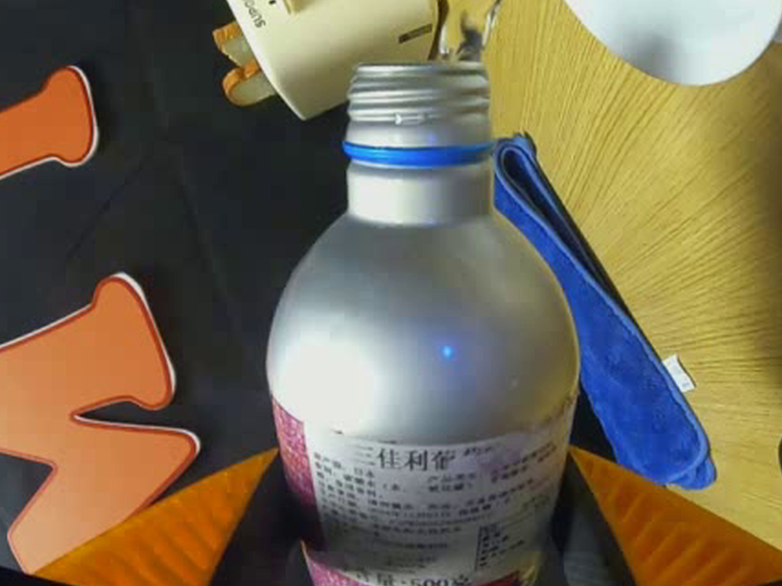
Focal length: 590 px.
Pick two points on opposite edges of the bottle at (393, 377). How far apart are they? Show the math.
Real size: about 5.6 cm
Endpoints: (268, 377), (577, 377)
Size in pixels = 577 - 268 = 309 px
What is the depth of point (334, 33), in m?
0.433
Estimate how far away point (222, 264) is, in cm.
55.5
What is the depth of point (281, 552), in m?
0.111
